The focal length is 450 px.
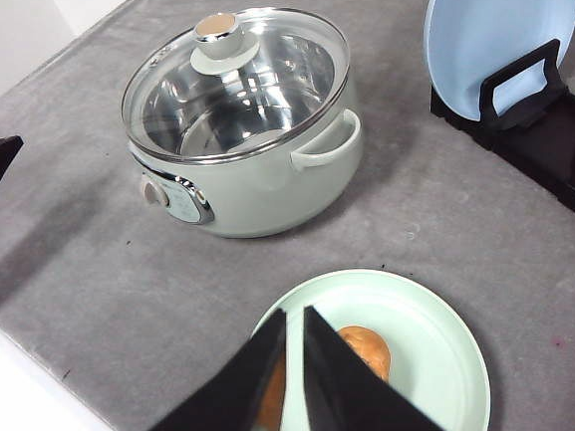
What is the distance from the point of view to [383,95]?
0.599 metres

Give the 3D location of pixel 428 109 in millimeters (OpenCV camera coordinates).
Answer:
(176, -133, 564)

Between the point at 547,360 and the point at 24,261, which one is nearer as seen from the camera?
the point at 547,360

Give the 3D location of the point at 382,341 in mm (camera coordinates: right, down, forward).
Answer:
(76, 101, 361)

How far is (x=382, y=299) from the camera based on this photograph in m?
0.412

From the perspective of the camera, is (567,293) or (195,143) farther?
(195,143)

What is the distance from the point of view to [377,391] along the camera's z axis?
0.080 m

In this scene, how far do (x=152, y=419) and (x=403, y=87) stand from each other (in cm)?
48.7

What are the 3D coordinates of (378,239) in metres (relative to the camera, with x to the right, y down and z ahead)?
(0.094, 0.025, 0.466)

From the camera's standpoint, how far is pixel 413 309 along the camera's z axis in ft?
1.314

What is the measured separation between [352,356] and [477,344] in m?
0.334

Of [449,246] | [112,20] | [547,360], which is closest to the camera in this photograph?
[547,360]

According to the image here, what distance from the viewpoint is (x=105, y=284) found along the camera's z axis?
0.507 meters

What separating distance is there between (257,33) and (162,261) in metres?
0.280

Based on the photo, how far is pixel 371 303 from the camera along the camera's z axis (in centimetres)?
41.4

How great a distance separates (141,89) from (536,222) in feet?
1.407

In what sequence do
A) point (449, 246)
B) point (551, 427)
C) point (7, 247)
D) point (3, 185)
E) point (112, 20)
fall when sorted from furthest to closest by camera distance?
1. point (112, 20)
2. point (3, 185)
3. point (7, 247)
4. point (449, 246)
5. point (551, 427)

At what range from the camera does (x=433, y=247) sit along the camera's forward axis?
44.6 cm

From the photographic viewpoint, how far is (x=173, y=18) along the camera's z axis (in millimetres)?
858

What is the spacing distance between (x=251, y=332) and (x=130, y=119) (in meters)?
0.247

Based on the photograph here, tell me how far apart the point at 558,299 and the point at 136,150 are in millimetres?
410

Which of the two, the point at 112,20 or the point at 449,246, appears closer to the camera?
the point at 449,246

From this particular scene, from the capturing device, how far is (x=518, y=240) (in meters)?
0.431
